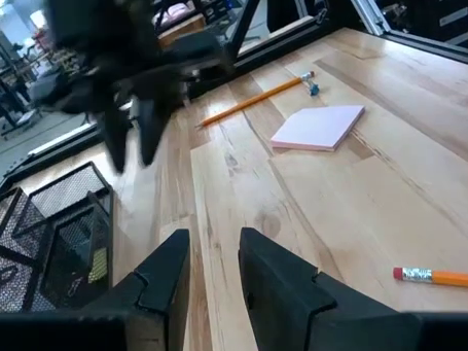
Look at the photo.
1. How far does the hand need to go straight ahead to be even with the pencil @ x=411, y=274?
7.8 centimetres
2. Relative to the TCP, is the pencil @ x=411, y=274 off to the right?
yep
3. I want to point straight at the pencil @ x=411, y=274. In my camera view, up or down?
down
